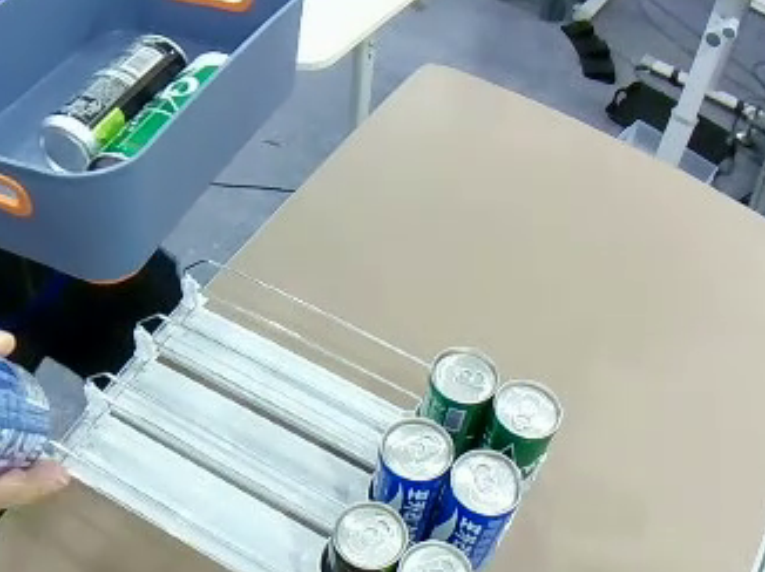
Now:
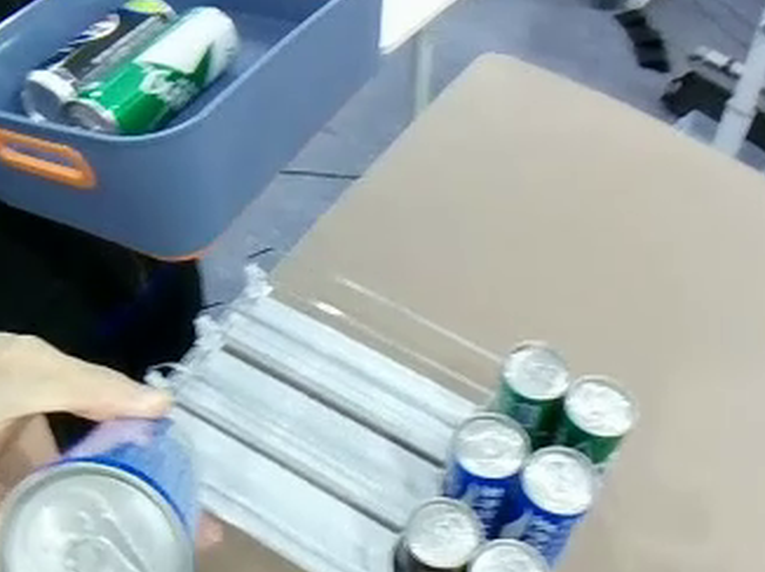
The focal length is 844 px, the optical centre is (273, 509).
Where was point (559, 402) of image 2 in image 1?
[487, 405]
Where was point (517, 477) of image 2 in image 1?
[444, 479]
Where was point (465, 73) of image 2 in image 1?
[405, 85]
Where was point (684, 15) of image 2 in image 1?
[631, 25]
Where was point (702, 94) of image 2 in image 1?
[648, 105]
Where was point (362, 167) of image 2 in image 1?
[300, 180]
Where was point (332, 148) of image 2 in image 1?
[276, 160]
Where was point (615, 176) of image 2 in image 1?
[548, 185]
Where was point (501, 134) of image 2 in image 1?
[435, 145]
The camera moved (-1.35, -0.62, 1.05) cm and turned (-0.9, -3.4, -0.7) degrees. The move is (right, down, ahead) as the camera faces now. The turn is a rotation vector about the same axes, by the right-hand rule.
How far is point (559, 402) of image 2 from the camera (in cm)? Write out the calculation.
In image 1: (487, 405)
Lens distortion: too large to triangulate
Depth ≈ 58.5 cm
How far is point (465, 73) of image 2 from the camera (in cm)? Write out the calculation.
In image 1: (405, 85)
Lens distortion: too large to triangulate
Depth ≈ 94.9 cm
